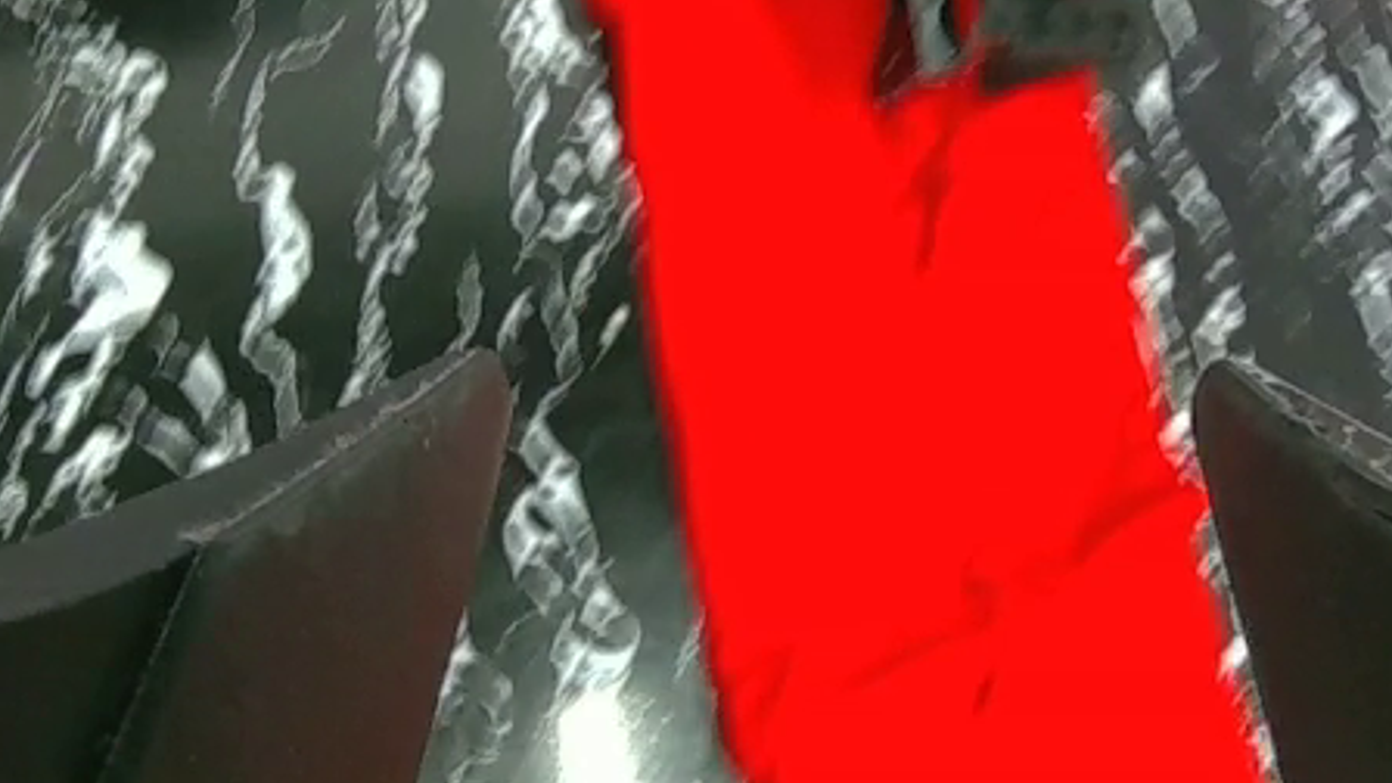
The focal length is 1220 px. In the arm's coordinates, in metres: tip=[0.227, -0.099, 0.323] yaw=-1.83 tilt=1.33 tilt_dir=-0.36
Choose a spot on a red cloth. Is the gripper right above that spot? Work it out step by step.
Red cloth: pixel (989, 731)
Where the gripper would land: (504, 651)
Gap right in the picture ≈ 0.187 m
Gap up in the picture ≈ -0.021 m
Picture right, in the arm's axes = (cos(yaw), sin(yaw)) = (cos(-1.83), sin(-1.83)) = (-0.256, -0.967)
Picture up, in the arm's axes = (-sin(yaw), cos(yaw)) = (0.967, -0.256)
Move = gap right · picture right + gap up · picture up = 0.187 · (-0.256, -0.967) + (-0.021) · (0.967, -0.256) = (-0.068, -0.175) m
Target = tip + move = (0.227, -0.099) + (-0.068, -0.175) = (0.159, -0.274) m
Distance to move = √((-0.068)² + (-0.175)²) = 0.188 m
Lined up (within 0.02 m)? 0.188 ≥ 0.02, so no
